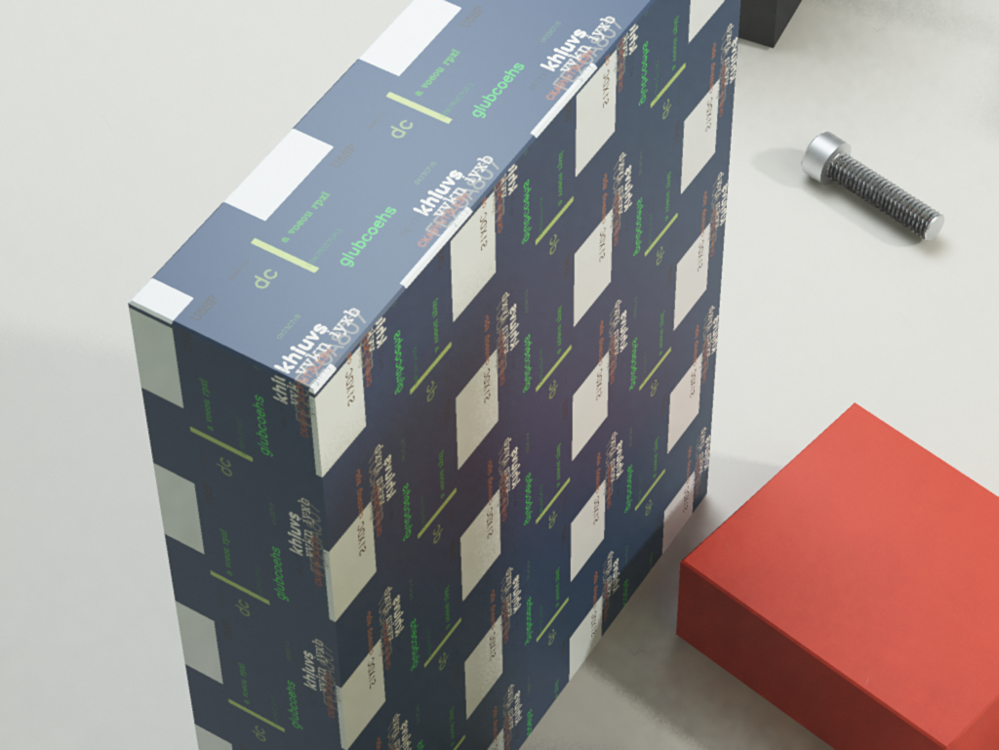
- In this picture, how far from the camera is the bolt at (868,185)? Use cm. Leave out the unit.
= 114.3
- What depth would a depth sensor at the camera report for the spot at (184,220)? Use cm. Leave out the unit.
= 115.3
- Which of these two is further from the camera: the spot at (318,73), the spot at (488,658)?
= spot at (318,73)
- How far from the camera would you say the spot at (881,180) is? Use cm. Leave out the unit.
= 114.3
